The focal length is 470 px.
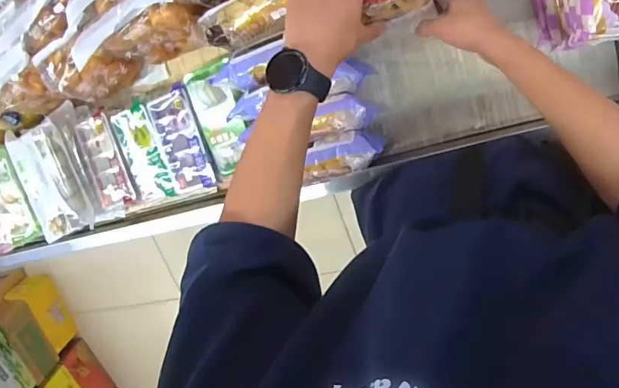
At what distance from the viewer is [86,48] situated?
0.536m

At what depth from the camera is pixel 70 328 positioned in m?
2.218

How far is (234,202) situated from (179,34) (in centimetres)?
30.5

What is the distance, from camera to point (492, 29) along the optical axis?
442 millimetres

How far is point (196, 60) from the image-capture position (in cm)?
70.1

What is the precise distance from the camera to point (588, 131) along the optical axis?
0.358 m

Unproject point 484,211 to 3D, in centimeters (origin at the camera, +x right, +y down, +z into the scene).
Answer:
(15.7, 1.8, 39.8)

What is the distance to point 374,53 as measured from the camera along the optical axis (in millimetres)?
636

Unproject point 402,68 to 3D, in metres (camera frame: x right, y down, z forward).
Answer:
(0.129, -0.178, 0.633)

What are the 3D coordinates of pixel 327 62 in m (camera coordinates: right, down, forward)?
(0.016, -0.129, 0.448)

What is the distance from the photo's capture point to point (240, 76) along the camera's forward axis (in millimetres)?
588

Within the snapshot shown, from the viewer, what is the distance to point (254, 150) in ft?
1.423

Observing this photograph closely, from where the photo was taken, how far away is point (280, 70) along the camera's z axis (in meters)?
0.435
